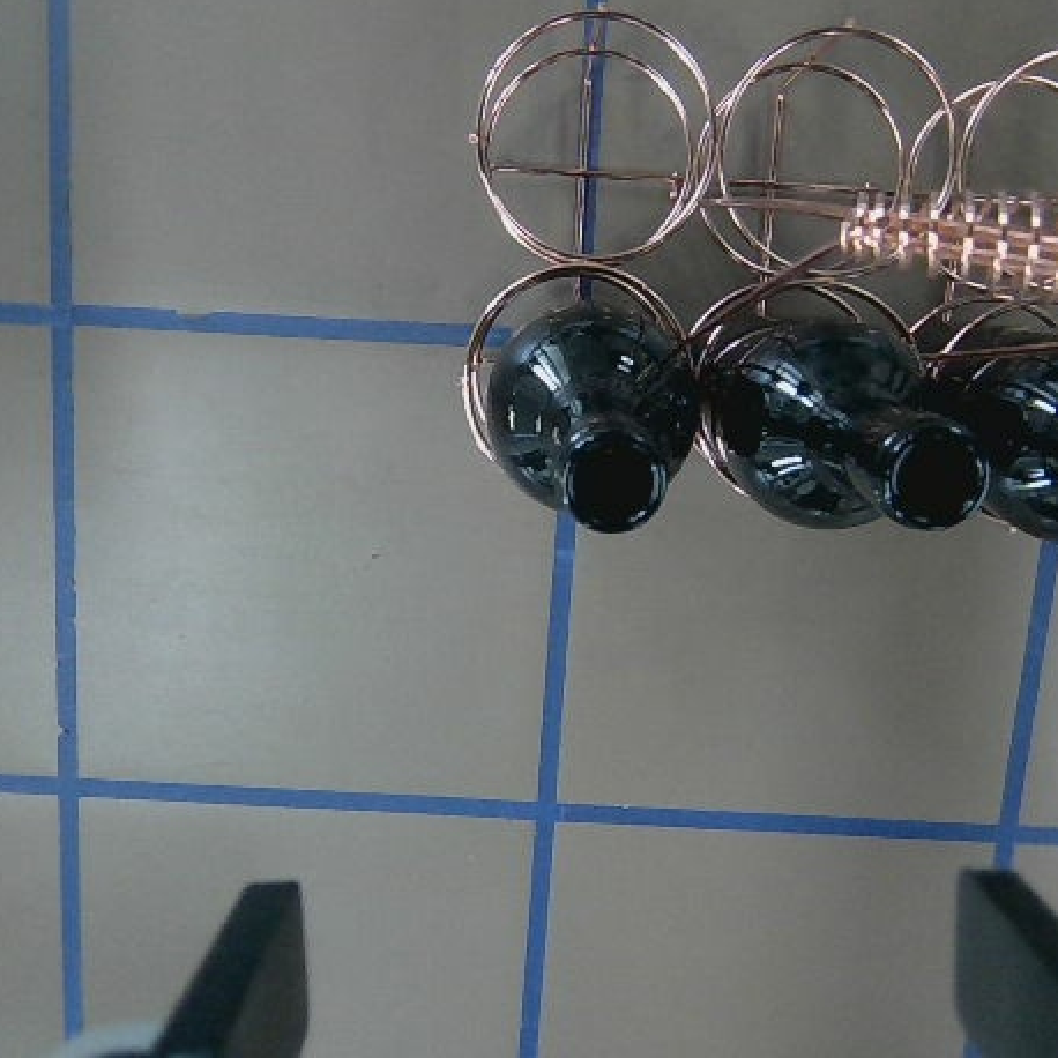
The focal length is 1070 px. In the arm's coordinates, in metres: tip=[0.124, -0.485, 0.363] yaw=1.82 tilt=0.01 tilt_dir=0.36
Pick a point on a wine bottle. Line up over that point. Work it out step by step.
Wine bottle: pixel (592, 389)
Where the gripper would land: (568, 532)
Offset right in the image ≈ 0.005 m
Offset up in the image ≈ 0.072 m
Image right, in the arm's axes = (cos(yaw), sin(yaw)) = (cos(1.82), sin(1.82)) = (-0.247, 0.969)
Image up, in the arm's axes = (-sin(yaw), cos(yaw)) = (-0.969, -0.247)
Move = offset right · image right + offset up · image up = 0.005 · (-0.247, 0.969) + 0.072 · (-0.969, -0.247) = (-0.071, -0.013) m
Goal = tip + move = (0.124, -0.485) + (-0.071, -0.013) = (0.053, -0.498) m
Distance to move = √((-0.071)² + (-0.013)²) = 0.072 m
Lined up before moving (within 0.02 m)? 0.072 ≥ 0.02, so no
